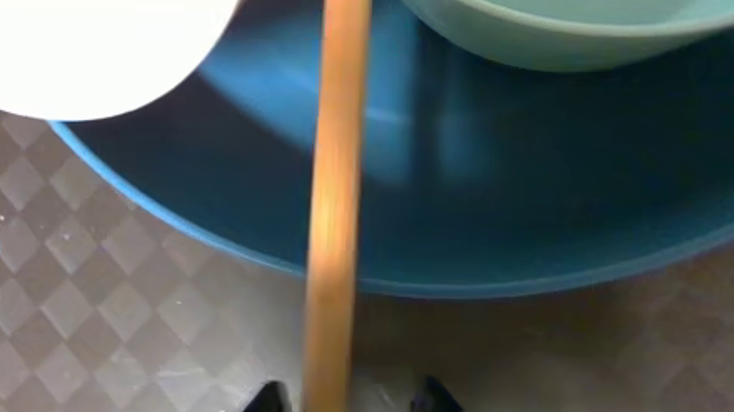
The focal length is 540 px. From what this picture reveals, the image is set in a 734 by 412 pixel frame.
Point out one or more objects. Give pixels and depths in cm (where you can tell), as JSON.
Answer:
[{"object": "wooden chopstick", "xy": [339, 179]}, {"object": "dark blue bowl", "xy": [479, 212], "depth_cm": 13.0}]

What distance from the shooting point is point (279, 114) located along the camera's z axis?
0.474ft

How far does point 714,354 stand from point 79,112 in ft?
0.474

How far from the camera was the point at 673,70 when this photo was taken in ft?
0.419

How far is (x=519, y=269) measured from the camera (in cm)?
9.3

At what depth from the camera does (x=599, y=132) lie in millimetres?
132

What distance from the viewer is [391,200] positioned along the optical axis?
0.437 feet

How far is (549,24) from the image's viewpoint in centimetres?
9.0

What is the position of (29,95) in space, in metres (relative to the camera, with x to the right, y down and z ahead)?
(-0.056, -0.018, 0.088)

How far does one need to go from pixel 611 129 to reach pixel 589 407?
0.066 metres

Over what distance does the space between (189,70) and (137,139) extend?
0.035 meters

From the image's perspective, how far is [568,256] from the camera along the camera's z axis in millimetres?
96

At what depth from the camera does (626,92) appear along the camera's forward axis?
0.133 metres

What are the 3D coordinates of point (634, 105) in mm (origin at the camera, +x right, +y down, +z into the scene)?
(63, -23, 131)

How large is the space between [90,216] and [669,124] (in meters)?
0.148

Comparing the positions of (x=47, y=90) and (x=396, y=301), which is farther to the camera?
(x=396, y=301)

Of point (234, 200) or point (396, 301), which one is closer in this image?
point (234, 200)

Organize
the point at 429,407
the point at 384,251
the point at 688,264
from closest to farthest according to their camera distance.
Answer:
the point at 429,407
the point at 384,251
the point at 688,264
